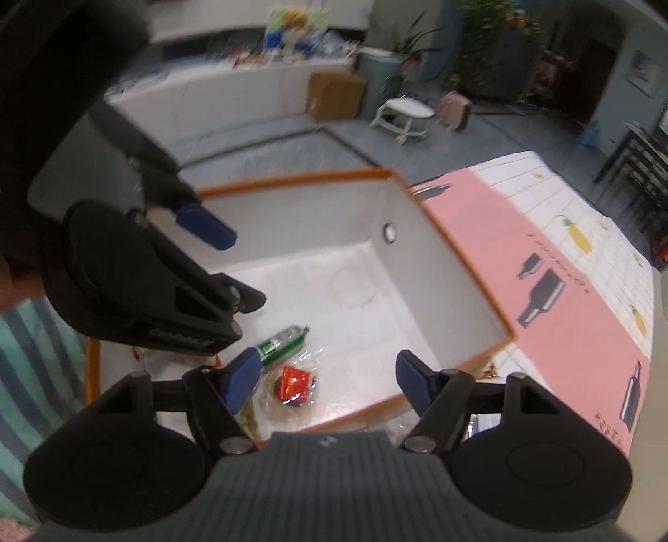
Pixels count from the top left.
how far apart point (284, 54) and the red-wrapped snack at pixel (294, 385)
1.646 metres
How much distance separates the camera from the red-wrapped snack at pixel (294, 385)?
0.230 metres
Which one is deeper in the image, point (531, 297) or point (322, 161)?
point (322, 161)
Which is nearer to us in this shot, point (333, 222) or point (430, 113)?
point (333, 222)
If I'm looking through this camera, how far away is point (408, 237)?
0.316 metres
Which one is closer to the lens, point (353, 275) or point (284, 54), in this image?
point (353, 275)
